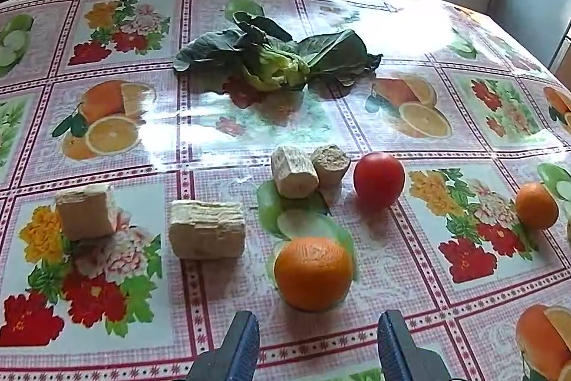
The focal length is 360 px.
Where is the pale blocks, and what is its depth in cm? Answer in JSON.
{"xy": [205, 229], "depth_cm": 15.9}
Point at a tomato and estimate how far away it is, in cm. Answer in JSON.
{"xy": [378, 180], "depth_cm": 20.3}
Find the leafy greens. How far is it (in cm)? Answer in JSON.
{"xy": [276, 58], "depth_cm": 24.6}
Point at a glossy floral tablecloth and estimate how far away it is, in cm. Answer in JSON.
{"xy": [194, 329], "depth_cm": 15.2}
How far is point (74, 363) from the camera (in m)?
0.128
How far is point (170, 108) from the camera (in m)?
0.242
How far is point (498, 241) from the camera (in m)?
0.221
